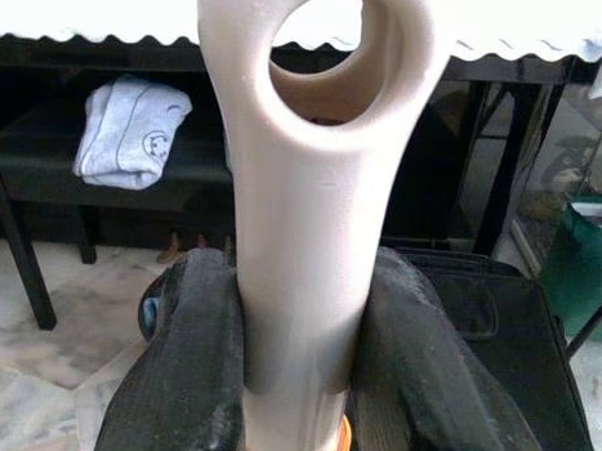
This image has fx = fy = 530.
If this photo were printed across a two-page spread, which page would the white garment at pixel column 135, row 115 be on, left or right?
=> Left
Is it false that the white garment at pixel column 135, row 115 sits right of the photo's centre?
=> Yes
